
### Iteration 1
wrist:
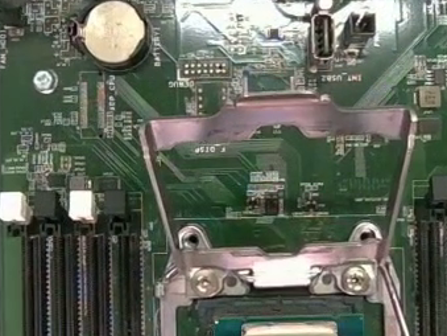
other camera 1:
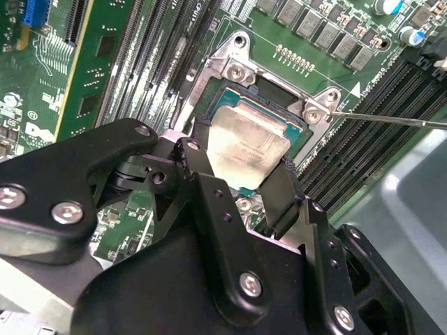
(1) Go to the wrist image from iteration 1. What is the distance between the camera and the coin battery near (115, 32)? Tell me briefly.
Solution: Approximately 16.6 cm.

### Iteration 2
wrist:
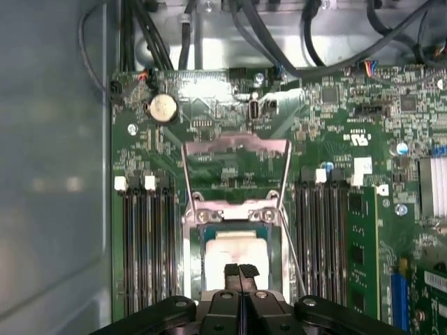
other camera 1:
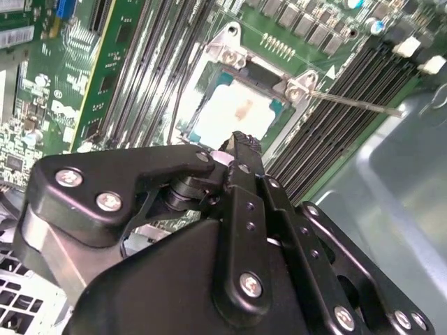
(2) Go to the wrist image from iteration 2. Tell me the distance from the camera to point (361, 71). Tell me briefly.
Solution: Close to 20.4 cm.
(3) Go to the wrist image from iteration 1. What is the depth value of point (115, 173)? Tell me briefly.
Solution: Approximately 17.1 cm.

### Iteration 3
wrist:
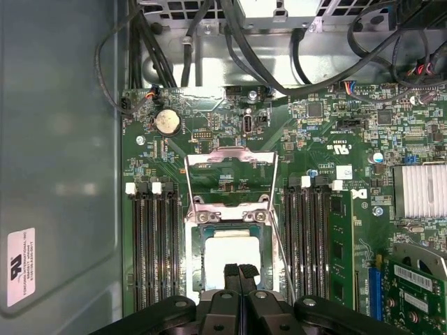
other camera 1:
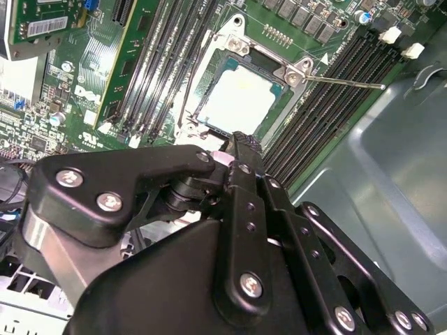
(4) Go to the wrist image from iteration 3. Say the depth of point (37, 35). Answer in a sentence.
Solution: It's roughly 12.8 cm from the lens.
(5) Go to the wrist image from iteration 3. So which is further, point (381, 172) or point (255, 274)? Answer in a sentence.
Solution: It's point (381, 172).
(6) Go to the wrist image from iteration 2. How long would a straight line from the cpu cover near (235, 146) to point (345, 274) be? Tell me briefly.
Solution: About 11.9 cm apart.
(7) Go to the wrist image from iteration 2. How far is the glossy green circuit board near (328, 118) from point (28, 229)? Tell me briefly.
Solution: roughly 19.5 cm
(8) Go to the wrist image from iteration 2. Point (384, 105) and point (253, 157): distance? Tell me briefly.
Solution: Just about 10.5 cm.
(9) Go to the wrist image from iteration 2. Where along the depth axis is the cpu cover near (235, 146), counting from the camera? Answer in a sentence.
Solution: That's 19.8 cm.
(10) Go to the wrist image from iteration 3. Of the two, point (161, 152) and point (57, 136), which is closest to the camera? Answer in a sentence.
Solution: It looks like point (57, 136) is nearer.
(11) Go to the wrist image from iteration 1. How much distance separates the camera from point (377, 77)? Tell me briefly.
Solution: 16.6 cm, roughly.
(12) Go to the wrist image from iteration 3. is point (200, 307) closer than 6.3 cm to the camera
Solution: nope
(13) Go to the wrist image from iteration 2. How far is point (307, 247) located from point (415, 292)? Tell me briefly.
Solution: Straight line: 7.1 cm.
